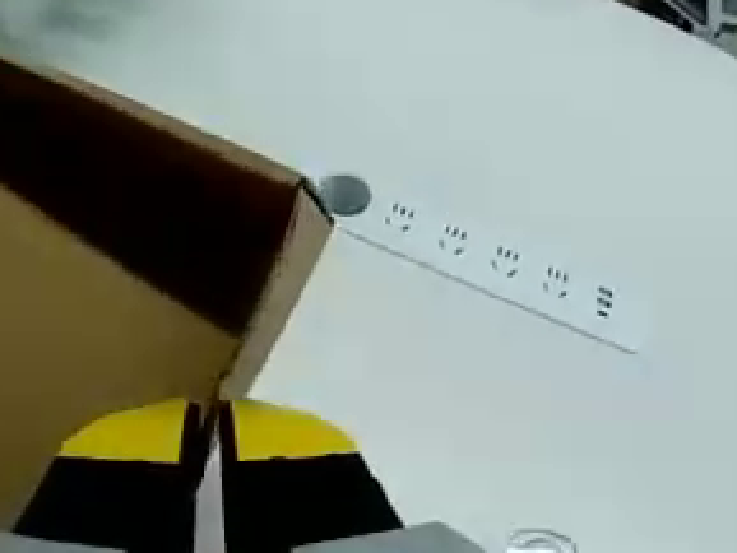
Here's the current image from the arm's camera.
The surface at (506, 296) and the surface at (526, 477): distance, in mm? ~124mm
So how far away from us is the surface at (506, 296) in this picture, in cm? ~36.2cm
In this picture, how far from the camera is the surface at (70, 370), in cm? ~14.8cm
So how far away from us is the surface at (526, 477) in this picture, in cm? ~29.2cm
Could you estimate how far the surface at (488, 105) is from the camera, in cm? ~48.4cm
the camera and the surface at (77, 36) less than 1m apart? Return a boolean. true
